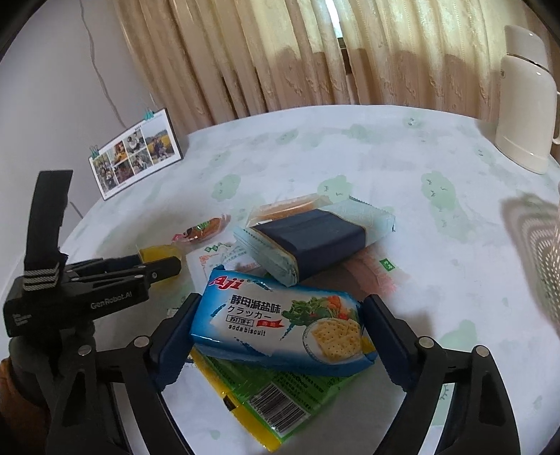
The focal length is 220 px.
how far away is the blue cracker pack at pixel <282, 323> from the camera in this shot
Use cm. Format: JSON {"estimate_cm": 9.6}
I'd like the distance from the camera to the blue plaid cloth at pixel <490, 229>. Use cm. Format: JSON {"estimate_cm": null}
